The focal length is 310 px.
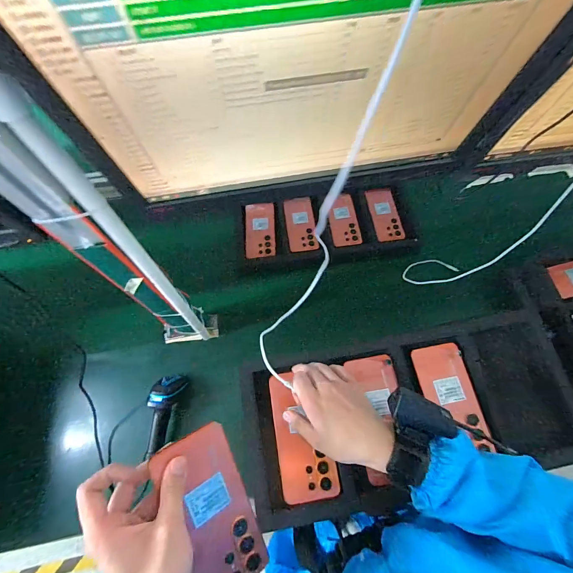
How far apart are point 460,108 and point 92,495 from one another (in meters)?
0.476

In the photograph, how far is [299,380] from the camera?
0.416 m

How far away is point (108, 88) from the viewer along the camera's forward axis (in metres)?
0.201

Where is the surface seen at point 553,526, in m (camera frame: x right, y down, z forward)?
(0.234, 0.211, 0.270)

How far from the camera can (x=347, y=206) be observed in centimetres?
89.2

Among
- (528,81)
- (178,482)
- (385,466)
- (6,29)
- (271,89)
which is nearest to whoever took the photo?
(6,29)

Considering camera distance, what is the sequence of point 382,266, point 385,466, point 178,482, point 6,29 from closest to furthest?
point 6,29 < point 178,482 < point 385,466 < point 382,266

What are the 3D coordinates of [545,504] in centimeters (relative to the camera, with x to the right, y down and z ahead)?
(23.8, 20.0, 28.2)

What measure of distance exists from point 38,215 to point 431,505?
48.3 centimetres

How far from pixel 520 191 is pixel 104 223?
0.639 m

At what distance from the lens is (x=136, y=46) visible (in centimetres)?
18.1

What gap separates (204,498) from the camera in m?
0.322

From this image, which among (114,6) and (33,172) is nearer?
(114,6)

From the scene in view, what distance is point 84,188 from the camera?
0.296 metres

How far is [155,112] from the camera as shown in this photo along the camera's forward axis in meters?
0.224

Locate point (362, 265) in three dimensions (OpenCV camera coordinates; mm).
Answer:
(197, -55, 798)

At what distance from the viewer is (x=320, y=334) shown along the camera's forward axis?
70.6cm

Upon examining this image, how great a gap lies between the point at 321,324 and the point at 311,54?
1.851 feet

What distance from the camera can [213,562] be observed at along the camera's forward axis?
31.7 cm

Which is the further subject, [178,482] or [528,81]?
[178,482]

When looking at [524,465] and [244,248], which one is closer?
[524,465]

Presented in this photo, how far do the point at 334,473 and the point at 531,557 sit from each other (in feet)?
0.726

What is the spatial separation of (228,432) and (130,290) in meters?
0.421
